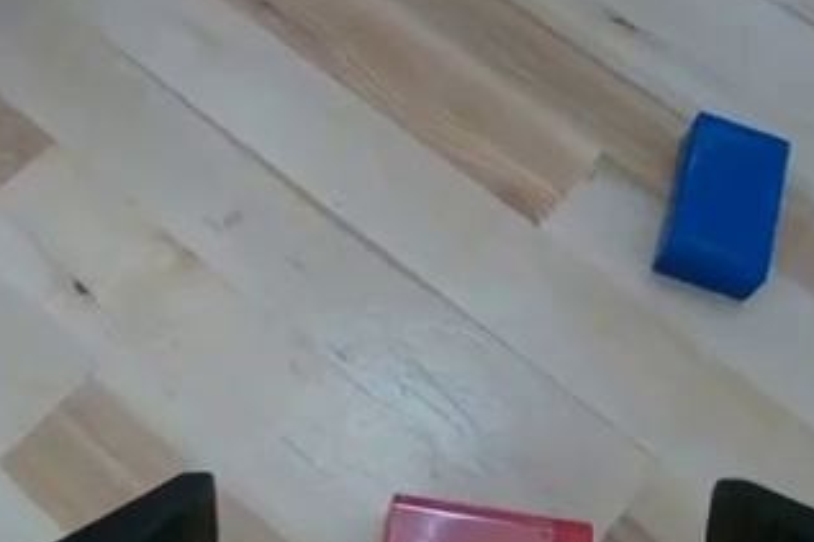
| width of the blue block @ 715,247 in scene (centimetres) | 3.6 |
